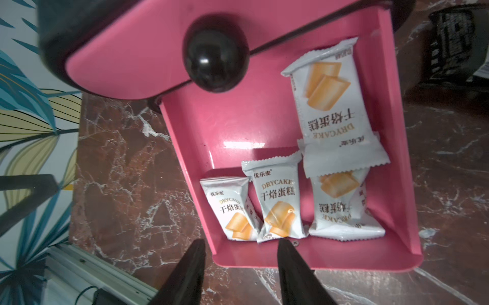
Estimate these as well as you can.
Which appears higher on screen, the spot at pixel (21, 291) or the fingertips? the fingertips
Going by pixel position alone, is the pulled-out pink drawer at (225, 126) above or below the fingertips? above
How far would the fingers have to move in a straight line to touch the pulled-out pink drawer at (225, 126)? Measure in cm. approx 11 cm
